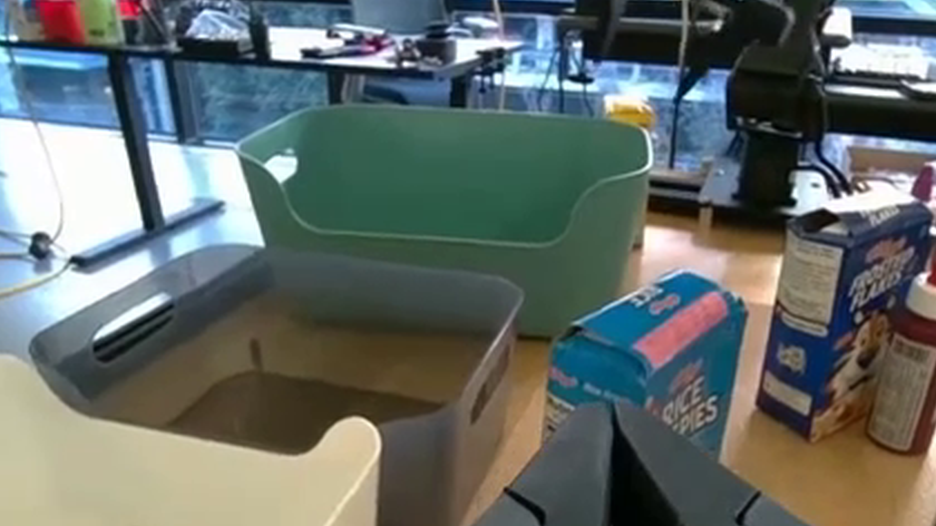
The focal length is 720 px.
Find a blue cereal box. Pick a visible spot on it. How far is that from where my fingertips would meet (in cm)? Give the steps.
Where the fingertips would meet: at (603, 434), depth ≈ 11.0 cm
Blue cereal box: at (859, 244), depth ≈ 35.2 cm
Forward = object depth − fingertip depth = 35.2 − 11.0 = 24.2 cm
Right of the fingertips ≈ 14.8 cm
Down from the fingertips ≈ -5.1 cm
Straight-line distance = √(forward² + right² + down²) = √(24.2² + 14.8² + (-5.1)²) = 28.8 cm
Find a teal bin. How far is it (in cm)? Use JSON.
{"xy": [498, 192], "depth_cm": 60.6}
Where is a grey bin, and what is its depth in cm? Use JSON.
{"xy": [255, 344], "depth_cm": 43.7}
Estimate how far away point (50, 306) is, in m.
2.25
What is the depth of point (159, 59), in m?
2.03
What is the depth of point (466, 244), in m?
0.45
